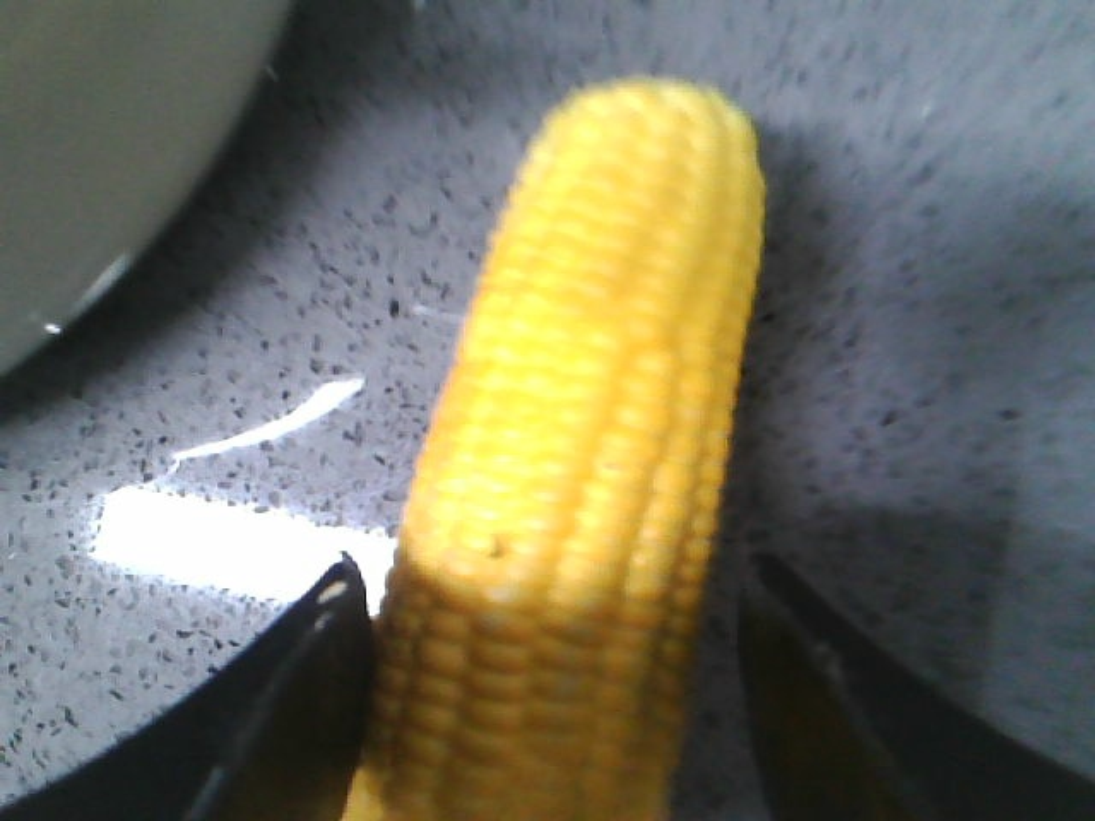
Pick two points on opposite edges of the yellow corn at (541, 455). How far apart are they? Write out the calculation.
True size ~ 4.3 cm
Endpoints: (428, 436), (718, 487)
Size in the image = sqrt((718 - 428)**2 + (487 - 436)**2) = 294 px
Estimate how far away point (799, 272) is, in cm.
15.7
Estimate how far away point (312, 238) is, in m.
0.17
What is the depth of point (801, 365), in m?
0.15
